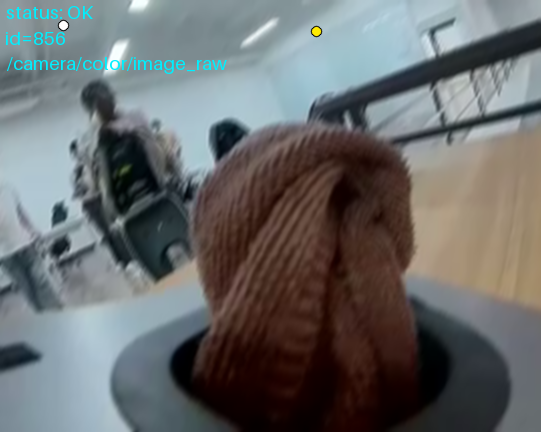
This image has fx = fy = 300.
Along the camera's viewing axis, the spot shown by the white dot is 382 centimetres out.
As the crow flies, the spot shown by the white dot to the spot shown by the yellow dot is 469 centimetres.
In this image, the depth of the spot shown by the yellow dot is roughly 530 centimetres.
